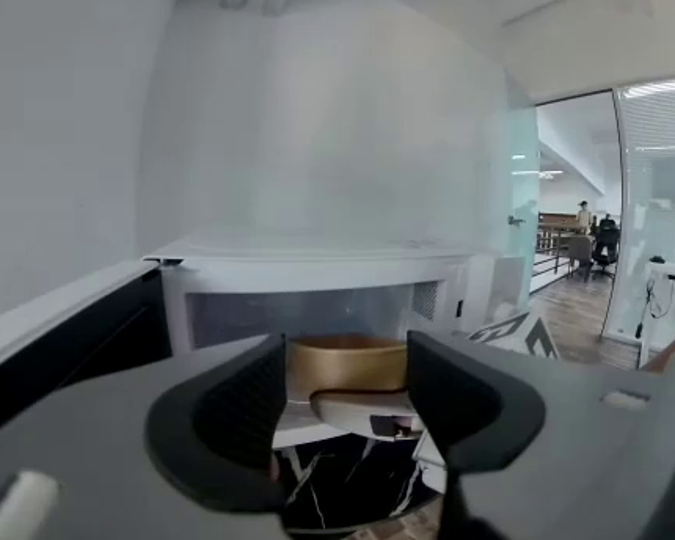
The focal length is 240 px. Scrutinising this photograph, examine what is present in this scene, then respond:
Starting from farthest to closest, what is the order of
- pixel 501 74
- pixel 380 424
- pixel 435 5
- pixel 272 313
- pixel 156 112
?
pixel 501 74
pixel 435 5
pixel 156 112
pixel 272 313
pixel 380 424

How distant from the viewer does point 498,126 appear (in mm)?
1473

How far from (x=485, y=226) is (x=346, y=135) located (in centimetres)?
129.6

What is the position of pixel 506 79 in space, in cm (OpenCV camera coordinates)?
(157.9, -168.4, 141.9)

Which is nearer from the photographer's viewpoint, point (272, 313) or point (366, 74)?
point (272, 313)

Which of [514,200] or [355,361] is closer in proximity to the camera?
[355,361]

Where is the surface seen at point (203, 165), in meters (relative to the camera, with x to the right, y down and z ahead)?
(-0.578, -0.419, 0.862)

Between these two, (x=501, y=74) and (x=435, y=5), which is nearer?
(x=435, y=5)

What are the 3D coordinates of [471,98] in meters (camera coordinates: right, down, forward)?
(1.016, -1.245, 1.305)

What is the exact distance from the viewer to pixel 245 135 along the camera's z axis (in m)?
0.890

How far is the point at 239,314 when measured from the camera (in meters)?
0.473

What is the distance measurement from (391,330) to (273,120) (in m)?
1.005

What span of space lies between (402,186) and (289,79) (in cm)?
82.7

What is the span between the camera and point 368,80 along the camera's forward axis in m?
1.009

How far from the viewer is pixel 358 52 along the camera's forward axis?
94.5cm

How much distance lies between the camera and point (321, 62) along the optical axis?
897 mm

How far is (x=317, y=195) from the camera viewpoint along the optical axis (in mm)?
1079

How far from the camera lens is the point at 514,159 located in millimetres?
1631

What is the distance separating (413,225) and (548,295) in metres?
2.879

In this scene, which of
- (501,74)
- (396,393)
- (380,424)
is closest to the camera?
(380,424)

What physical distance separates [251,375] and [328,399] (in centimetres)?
14.3

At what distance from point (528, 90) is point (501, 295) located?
299.1 centimetres

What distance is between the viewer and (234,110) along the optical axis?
2.756 ft
